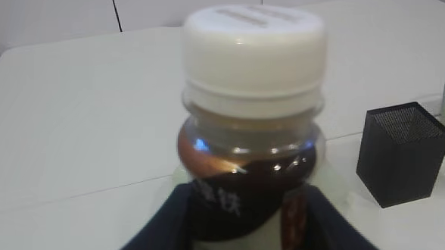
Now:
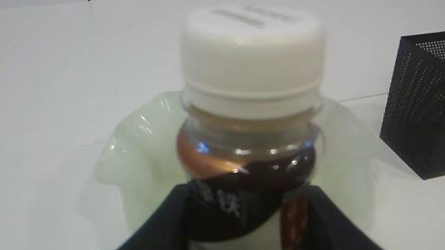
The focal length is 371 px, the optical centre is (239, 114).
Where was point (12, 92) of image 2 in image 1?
[80, 131]
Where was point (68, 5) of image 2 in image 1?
[103, 36]
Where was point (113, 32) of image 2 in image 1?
[147, 68]
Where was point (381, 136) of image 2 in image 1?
[356, 171]
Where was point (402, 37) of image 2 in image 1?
[367, 110]
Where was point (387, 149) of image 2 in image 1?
[360, 183]
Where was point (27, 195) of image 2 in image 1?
[112, 221]
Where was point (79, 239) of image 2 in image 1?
out of view
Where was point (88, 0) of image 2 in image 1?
[121, 31]
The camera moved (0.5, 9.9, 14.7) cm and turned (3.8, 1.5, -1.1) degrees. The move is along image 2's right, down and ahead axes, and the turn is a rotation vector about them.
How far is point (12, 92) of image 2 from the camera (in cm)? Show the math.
In image 1: (80, 131)
Lens distortion: small
Without the rotation = (80, 131) rotated by (-3.8, -1.5, 1.1) degrees = (67, 153)
Parallax in y = 153 − 92 = 61 px
Pixels from centre = 153 − 114 = 39 px
Depth = (focal length × move down − pixels from centre × move ahead) ÷ parallax = (371 × 9.9 − 39 × 14.7) ÷ 61 = (3672.9 − 573.3) ÷ 61 = 3099.6 ÷ 61 = 50.8 cm
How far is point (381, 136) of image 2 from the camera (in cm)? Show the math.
In image 1: (356, 171)
Lens distortion: small
Without the rotation = (356, 171) rotated by (-3.8, -1.5, 1.1) degrees = (345, 198)
Parallax in y = 198 − 136 = 62 px
Pixels from centre = 198 − 114 = 84 px
Depth = (focal length × move down − pixels from centre × move ahead) ÷ parallax = (371 × 9.9 − 84 × 14.7) ÷ 62 = (3672.9 − 1234.8) ÷ 62 = 2438.1 ÷ 62 = 39.3 cm
